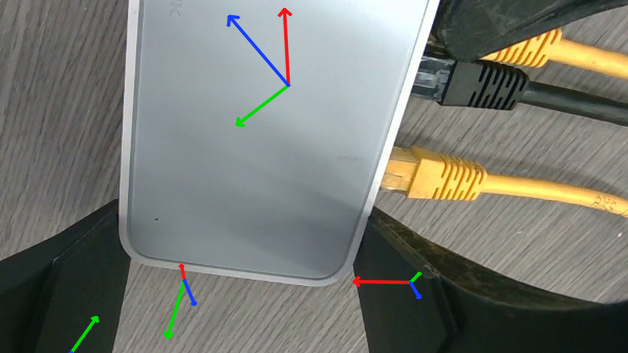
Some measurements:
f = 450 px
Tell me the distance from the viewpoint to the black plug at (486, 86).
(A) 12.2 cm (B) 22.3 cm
A
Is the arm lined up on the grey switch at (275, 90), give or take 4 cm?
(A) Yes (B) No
B
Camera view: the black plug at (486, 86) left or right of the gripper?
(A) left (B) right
B
